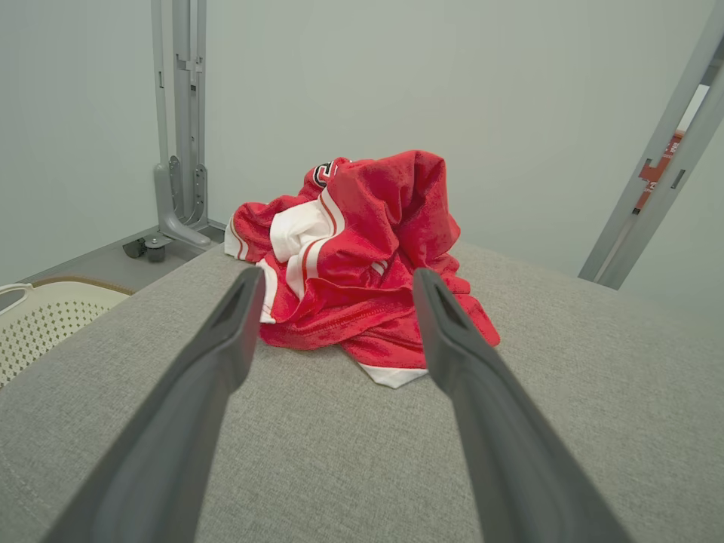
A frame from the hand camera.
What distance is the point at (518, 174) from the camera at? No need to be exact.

about 769mm

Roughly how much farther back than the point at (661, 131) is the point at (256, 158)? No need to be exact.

about 281mm

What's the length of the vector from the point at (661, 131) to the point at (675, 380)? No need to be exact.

about 538mm

